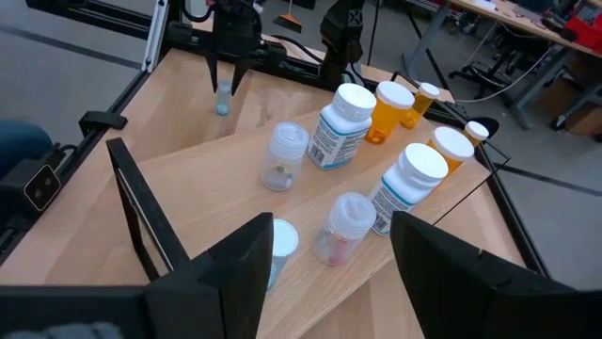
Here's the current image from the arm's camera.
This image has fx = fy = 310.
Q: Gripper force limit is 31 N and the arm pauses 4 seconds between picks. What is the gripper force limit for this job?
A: The gripper force limit is 31 N.
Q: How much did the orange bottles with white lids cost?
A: The photo doesn't show what they cost, so I can't tell.
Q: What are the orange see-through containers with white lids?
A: Pill bottles
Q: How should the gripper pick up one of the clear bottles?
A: Grip it gently around its sides and keep it upright, taking care not to knock over its neighbours.
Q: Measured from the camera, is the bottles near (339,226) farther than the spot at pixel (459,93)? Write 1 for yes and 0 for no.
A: 0
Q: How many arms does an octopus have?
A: Eight
